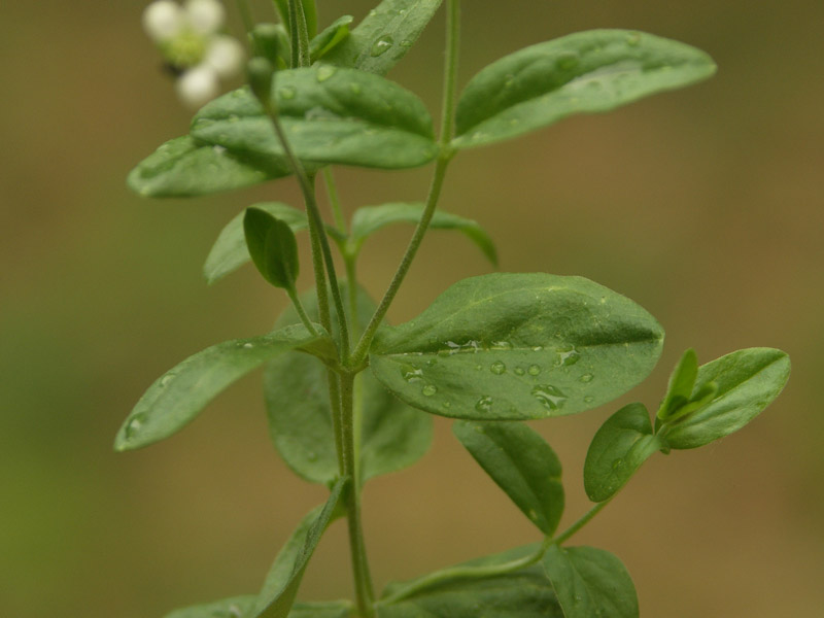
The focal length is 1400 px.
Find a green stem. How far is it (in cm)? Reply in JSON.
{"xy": [317, 239], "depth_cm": 10.8}
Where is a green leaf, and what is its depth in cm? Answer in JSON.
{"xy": [518, 349], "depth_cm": 10.8}
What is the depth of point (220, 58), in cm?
14.0
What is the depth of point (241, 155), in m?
0.102
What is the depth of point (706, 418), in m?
0.114
